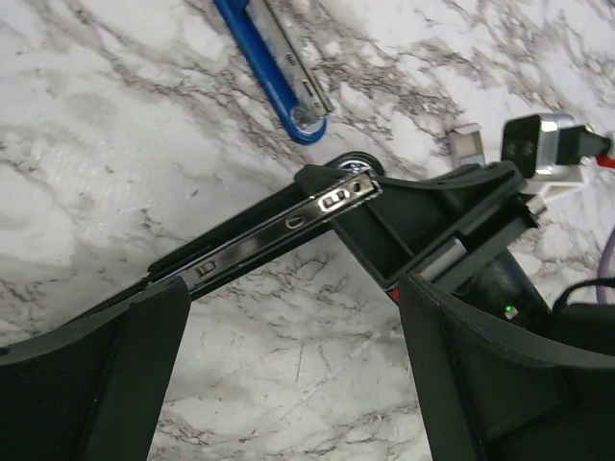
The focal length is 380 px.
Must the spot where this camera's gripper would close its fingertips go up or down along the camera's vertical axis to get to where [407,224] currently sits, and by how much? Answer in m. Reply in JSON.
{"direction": "up", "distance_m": 0.025}

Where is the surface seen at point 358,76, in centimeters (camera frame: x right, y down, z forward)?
(4.2, -14.1, 33.2)

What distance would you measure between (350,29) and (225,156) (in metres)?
0.17

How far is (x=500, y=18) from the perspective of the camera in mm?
424

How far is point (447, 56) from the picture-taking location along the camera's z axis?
38.4 cm

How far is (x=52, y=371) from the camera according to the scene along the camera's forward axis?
6.9 cm

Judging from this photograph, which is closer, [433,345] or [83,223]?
[433,345]

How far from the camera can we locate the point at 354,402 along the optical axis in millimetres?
331

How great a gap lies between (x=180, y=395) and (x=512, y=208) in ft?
0.81

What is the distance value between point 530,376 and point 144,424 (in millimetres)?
101

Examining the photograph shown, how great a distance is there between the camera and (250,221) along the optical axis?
0.22m

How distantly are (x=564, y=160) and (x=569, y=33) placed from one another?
0.39 metres

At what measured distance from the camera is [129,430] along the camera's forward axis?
0.10 metres

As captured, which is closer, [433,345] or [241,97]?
[433,345]

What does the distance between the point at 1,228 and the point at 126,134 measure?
9.0 cm

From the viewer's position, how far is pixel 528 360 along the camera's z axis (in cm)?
6.4

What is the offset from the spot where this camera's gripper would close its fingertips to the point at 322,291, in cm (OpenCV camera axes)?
(1.7, 2.8, 16.7)

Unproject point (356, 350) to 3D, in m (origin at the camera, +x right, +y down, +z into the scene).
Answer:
(0.041, 0.101, 0.332)

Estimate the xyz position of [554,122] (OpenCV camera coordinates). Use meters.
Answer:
(0.146, -0.068, 0.224)

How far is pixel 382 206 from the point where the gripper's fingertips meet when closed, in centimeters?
8.7

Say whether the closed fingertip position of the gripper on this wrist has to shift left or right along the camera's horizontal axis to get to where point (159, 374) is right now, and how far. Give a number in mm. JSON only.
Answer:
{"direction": "left", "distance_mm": 41}

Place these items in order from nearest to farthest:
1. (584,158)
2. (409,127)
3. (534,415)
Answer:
(534,415), (584,158), (409,127)

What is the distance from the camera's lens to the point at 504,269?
0.22m

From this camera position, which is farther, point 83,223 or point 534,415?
point 83,223

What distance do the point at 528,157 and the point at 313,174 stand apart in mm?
140

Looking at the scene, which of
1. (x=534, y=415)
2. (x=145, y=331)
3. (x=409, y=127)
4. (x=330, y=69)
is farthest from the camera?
(x=409, y=127)

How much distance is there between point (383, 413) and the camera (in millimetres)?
347
